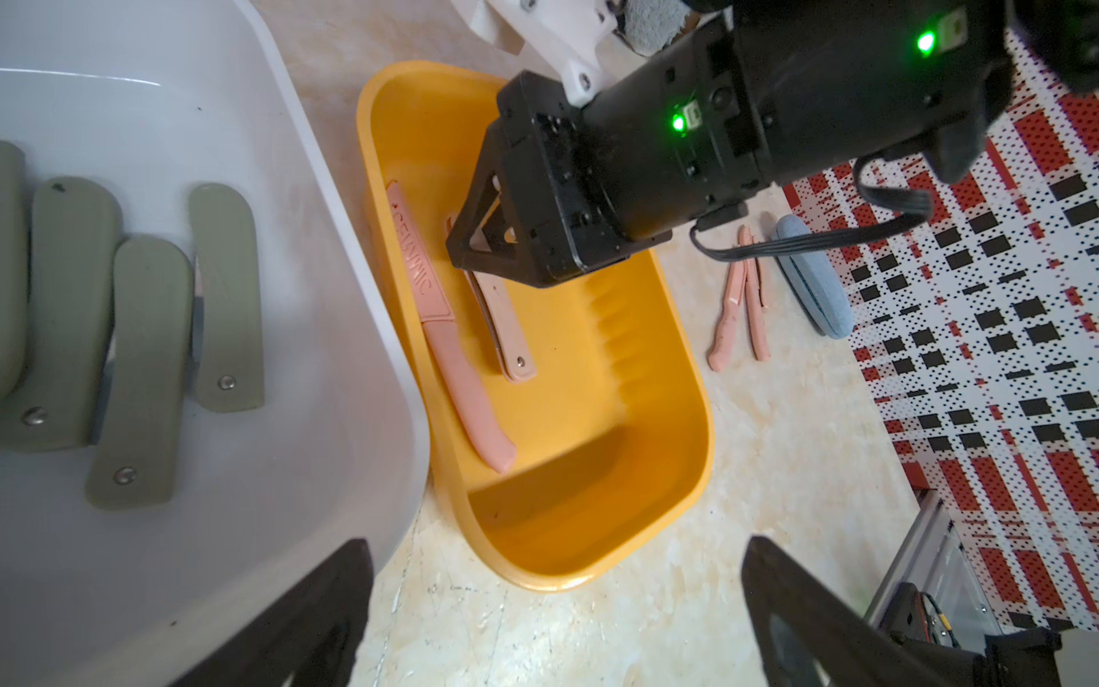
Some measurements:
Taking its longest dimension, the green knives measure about 9.9 centimetres.
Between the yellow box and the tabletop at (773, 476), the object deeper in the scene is the tabletop.
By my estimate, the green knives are 14.8 centimetres from the camera.
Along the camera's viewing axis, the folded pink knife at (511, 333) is 22.9 centimetres out.
